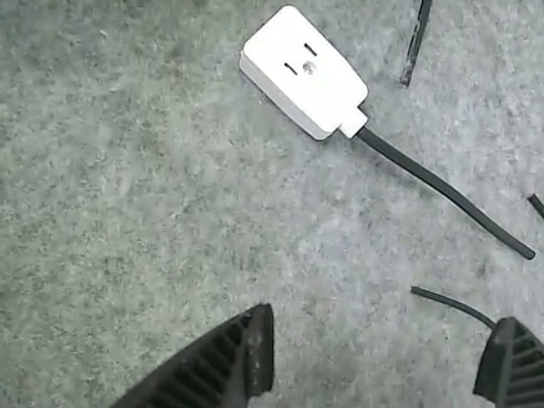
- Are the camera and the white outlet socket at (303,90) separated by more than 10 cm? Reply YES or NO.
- YES
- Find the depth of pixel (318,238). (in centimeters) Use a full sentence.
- The estimated depth of pixel (318,238) from the camera is 25.1 cm.
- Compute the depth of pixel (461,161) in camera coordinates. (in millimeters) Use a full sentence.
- From the viewpoint of this photo, pixel (461,161) is 280 mm away.
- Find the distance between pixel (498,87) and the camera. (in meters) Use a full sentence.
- The depth of pixel (498,87) is 0.292 m.
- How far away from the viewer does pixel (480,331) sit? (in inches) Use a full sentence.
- From the viewpoint of this photo, pixel (480,331) is 10.9 in away.
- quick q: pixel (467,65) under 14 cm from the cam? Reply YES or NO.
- NO
